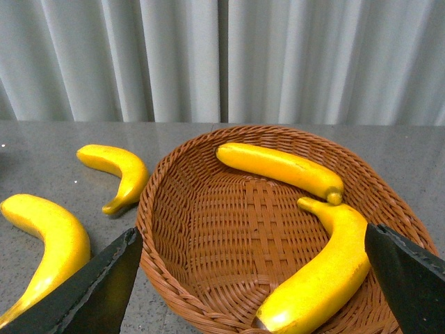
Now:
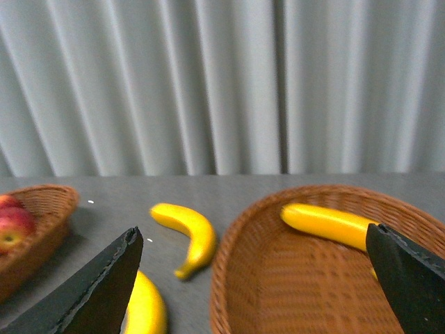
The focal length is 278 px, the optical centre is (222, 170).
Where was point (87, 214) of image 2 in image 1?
[0, 158]
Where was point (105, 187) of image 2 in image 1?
[23, 132]
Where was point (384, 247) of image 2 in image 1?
on the gripper
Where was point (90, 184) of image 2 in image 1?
[3, 129]
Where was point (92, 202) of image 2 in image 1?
[5, 146]
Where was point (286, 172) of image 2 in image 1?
[225, 122]
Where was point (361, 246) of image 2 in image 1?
[291, 181]
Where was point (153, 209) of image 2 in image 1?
[79, 151]
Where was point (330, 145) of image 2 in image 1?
[269, 96]
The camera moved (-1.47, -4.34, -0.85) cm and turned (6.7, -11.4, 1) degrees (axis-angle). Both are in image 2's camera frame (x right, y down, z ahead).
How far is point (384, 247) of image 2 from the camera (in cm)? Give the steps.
In image 1: it moves with the camera, so can't triangulate
Estimated depth ~ 8.9 cm
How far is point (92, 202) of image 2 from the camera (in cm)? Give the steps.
In image 1: (5, 146)
Lens distortion: small
Corrected for the turn = (5, 146) rotated by (-6.7, 11.4, -1) degrees = (83, 182)
Shift in y = 182 - 202 = -20 px
Pixels from centre = 182 - 170 = 12 px
Depth = (focal length * move down - pixels from centre * move ahead) / shift = (278 * (-4.34) - 12 * (-0.85)) / (-20) = (-1206.52 - (-10.2)) / (-20) = -1196.32 / (-20) = 59.8 cm
